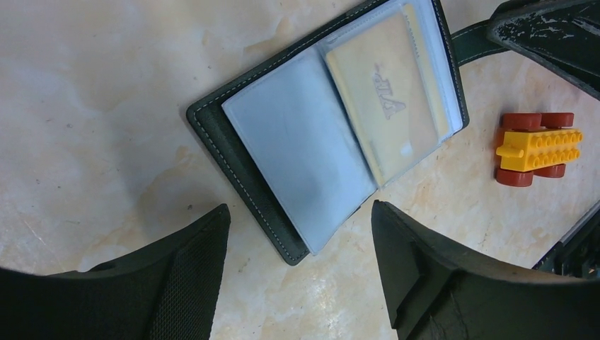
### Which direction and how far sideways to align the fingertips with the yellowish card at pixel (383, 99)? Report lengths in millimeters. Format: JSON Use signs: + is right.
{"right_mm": 45}

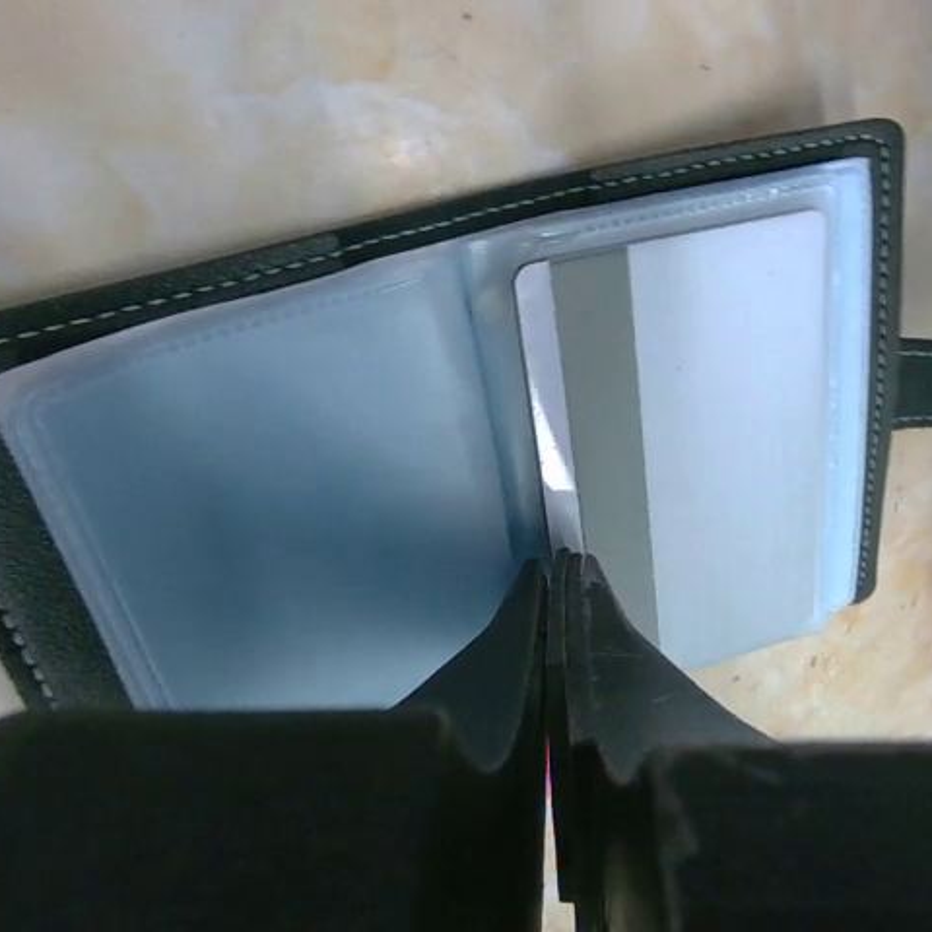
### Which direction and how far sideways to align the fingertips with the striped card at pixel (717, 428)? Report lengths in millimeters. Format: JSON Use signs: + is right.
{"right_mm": 28}

